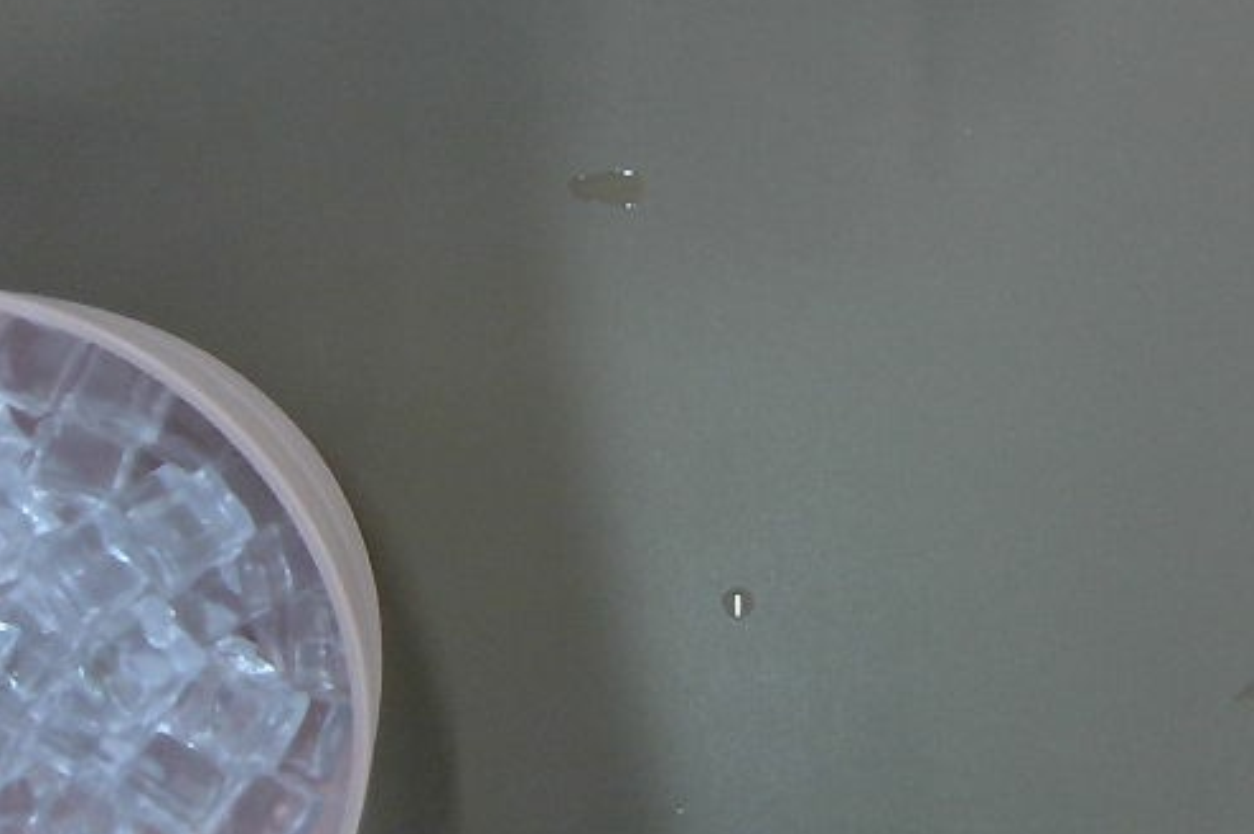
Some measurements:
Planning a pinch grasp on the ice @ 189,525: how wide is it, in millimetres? 28
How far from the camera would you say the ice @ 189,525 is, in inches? 12.2
